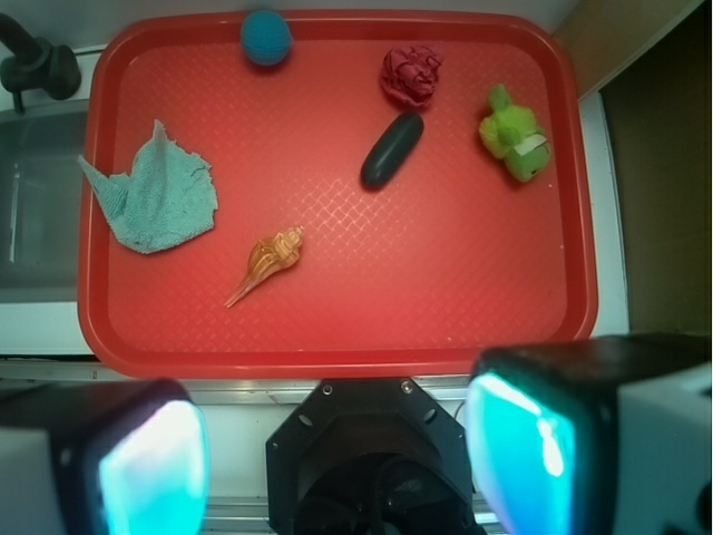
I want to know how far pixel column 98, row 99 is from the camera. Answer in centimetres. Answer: 30.7 centimetres
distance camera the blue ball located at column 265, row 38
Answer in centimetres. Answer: 29.9 centimetres
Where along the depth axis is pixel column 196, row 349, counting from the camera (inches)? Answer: 11.9 inches
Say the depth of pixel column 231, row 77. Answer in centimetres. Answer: 32.2 centimetres
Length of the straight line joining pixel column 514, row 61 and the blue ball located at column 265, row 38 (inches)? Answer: 8.9 inches
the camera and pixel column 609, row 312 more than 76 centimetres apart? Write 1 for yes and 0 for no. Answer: 0
